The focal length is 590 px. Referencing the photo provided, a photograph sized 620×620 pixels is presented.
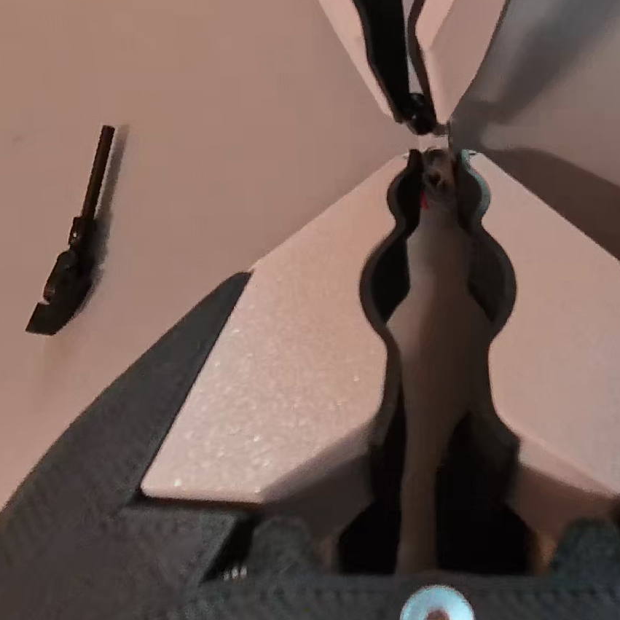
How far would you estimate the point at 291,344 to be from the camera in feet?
0.281

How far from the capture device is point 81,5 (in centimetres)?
19.0

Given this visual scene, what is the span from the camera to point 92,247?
17.9 centimetres

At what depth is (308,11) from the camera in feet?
0.555

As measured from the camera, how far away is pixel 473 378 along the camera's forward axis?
14.7 cm

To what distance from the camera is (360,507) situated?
0.258 ft

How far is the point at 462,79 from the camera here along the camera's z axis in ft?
0.373

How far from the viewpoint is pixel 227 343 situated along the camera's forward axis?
3.44 inches

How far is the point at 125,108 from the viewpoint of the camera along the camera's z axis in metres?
0.182
